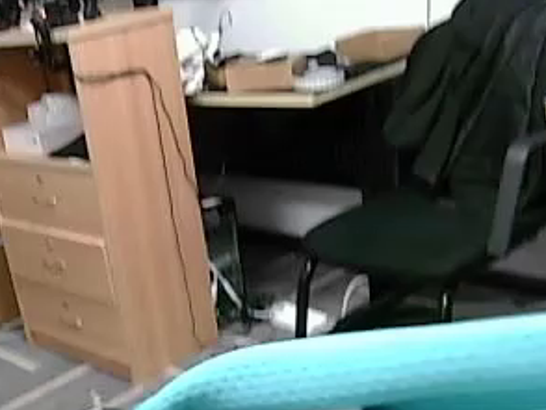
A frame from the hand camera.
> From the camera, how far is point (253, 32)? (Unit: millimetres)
About 2809 mm
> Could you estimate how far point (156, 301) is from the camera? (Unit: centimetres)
About 214.7 cm
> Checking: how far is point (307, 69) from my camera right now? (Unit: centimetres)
About 211.7 cm
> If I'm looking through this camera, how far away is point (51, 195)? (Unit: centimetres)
About 215.7 cm
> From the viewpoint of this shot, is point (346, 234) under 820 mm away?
No
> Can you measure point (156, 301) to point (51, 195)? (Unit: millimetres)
About 391 mm
